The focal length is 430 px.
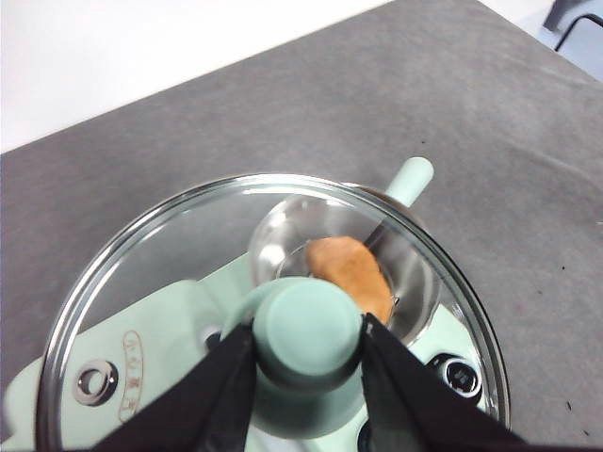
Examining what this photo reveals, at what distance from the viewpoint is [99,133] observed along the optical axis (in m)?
0.561

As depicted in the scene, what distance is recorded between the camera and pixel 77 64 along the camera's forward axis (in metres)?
0.512

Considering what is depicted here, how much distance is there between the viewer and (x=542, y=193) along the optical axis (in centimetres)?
58.0

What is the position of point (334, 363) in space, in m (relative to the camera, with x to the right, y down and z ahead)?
(0.006, 0.033, 0.104)

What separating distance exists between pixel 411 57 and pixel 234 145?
1.134ft

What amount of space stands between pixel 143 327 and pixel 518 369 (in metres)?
0.424

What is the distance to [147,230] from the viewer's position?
0.542 ft

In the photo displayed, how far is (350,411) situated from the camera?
0.124 metres

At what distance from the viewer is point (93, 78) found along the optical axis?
53.8 centimetres

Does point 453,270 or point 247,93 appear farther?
point 247,93

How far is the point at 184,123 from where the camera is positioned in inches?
22.96

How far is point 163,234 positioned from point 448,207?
0.456 m

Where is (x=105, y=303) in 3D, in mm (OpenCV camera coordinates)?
(-71, 27, 151)

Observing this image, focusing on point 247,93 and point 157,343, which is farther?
point 247,93

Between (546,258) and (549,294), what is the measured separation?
4.8cm

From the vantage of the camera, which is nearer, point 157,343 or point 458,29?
point 157,343

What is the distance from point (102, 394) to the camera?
140 mm

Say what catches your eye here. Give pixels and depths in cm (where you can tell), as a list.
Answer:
- glass lid (142,301)
- potato (350,273): 19.0 cm
